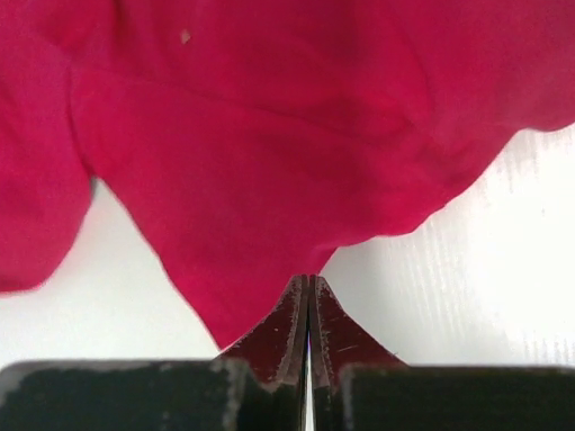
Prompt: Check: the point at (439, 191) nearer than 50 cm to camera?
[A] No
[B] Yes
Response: B

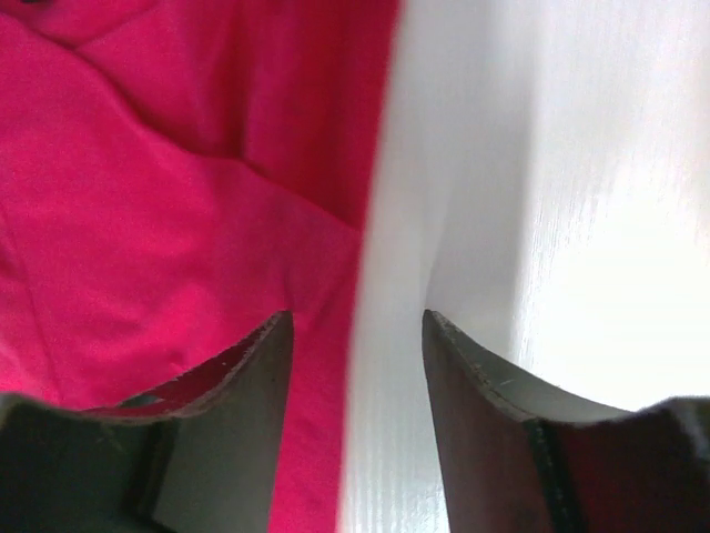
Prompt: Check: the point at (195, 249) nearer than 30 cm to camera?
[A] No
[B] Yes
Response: B

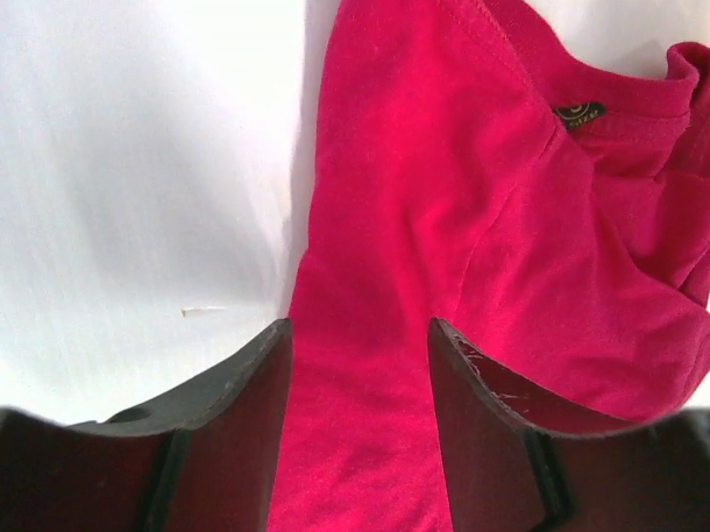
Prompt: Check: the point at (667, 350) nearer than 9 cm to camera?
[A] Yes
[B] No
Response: B

